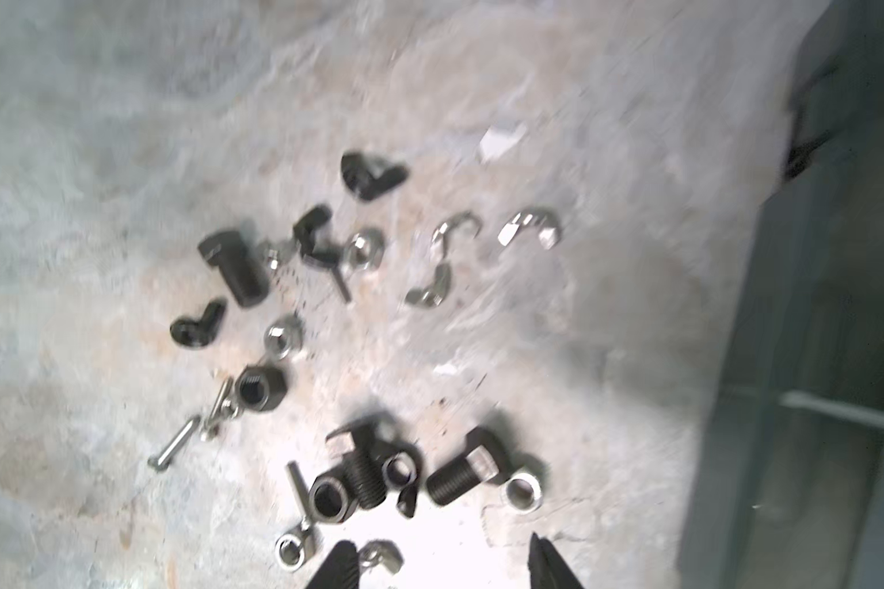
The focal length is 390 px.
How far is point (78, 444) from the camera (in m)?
0.262
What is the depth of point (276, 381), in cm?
22.3
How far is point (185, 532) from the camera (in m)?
0.237
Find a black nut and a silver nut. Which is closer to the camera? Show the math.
Black nut: pixel (260, 382), depth ~ 22.2 cm
Silver nut: pixel (522, 492), depth ~ 19.1 cm
Comparison: 19.1 < 22.2
Closer: silver nut
